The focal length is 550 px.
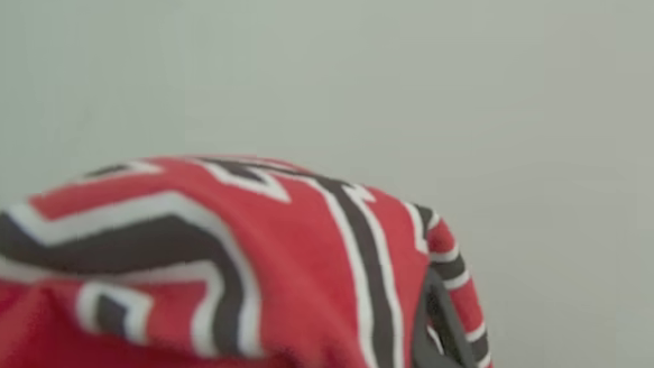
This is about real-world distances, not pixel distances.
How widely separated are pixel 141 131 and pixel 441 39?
0.32 meters

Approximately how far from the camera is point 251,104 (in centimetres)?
59.0

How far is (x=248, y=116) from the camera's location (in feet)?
1.95

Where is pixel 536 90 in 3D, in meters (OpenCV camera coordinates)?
(0.238, -0.109, 0.614)

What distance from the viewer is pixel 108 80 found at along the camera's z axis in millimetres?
568

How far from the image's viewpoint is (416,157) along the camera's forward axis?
62.3 cm

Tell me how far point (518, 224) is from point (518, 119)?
130mm

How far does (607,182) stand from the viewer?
0.65m

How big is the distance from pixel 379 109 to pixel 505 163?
164 millimetres

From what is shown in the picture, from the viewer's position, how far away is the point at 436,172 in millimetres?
630

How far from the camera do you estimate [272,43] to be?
0.58 meters

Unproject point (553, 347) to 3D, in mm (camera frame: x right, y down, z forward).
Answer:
(307, 222, 701)

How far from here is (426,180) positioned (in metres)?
0.63

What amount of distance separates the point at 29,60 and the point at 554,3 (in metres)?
0.53

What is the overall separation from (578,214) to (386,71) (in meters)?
0.30

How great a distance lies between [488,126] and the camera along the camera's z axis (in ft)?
2.04

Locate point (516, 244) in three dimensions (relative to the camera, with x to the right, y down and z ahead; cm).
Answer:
(23.5, 7.3, 66.2)
